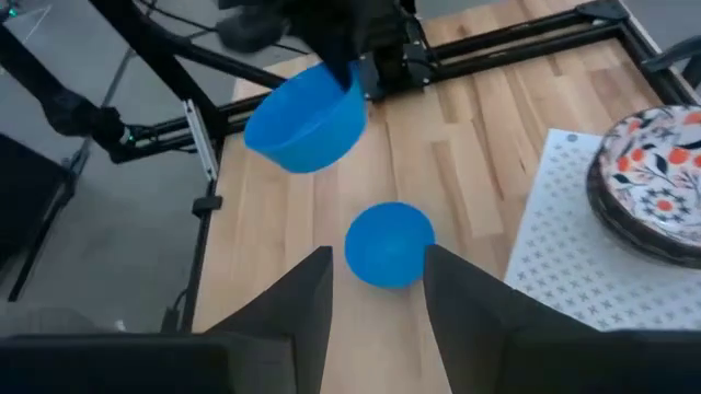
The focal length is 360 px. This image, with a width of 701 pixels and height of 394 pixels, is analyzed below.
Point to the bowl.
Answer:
(309,118)

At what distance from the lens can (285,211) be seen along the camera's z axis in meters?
0.59

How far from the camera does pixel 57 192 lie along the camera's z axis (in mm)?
2197

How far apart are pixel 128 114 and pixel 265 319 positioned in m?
2.89

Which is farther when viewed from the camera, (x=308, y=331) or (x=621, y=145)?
(x=621, y=145)

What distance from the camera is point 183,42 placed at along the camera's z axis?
0.56 metres

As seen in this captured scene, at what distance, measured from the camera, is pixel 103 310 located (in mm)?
1697

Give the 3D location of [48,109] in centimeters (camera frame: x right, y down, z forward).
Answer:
(-57.6, -17.3, 67.4)

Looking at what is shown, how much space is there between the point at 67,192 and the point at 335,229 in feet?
8.02

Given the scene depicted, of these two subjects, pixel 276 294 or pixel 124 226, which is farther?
pixel 124 226

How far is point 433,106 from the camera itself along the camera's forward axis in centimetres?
61.2

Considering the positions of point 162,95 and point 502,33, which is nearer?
point 502,33

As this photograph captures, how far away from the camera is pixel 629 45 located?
0.55 meters

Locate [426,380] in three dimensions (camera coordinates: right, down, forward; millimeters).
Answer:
(93, 212, 410)

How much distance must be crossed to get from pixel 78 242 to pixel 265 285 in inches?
80.50

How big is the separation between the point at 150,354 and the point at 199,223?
0.66m

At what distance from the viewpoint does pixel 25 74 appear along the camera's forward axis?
2.023 ft

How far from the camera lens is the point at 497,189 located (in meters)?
0.50
